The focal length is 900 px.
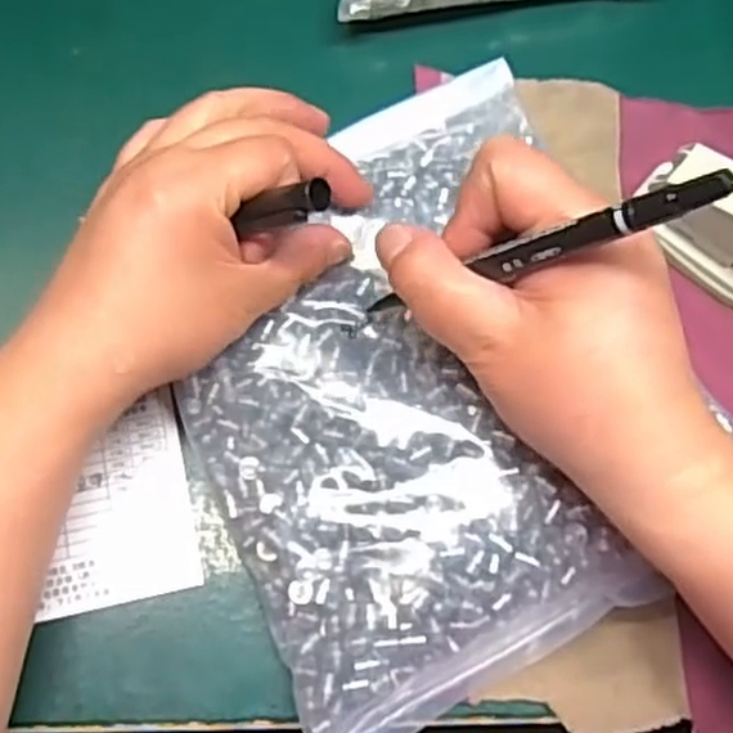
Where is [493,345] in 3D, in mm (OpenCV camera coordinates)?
(37, -7, 269)

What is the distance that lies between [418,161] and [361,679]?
0.623 ft

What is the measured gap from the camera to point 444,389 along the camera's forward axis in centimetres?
31.4

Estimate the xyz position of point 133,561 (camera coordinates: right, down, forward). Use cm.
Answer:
(-8.5, 7.0, 32.5)

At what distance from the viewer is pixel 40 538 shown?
0.925 ft

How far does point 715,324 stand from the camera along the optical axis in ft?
1.22

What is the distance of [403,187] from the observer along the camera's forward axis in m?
0.34

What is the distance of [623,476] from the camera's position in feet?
0.86

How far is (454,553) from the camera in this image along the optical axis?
29.9 centimetres

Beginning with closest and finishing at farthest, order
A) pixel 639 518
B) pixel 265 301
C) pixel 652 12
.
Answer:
pixel 639 518 < pixel 265 301 < pixel 652 12

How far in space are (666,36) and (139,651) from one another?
35.1 cm

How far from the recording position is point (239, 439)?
33.1 centimetres

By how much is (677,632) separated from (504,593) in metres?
0.07

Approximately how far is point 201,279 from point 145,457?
8.6 centimetres

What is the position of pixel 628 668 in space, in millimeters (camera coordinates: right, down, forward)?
(89, 103, 326)

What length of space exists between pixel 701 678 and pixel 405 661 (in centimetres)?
10.9

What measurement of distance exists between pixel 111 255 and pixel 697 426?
0.602ft

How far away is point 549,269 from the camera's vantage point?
262 mm

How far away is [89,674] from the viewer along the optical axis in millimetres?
312

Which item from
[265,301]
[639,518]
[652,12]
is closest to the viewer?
[639,518]

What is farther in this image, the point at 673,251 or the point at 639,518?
the point at 673,251

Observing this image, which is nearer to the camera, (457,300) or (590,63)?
(457,300)

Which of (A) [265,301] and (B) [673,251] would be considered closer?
(A) [265,301]
